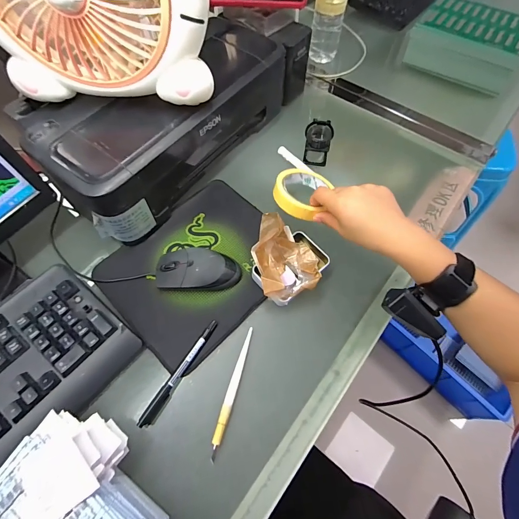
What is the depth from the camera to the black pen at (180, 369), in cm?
36.4
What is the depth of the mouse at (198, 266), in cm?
41.5
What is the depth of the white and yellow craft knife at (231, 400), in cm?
35.7
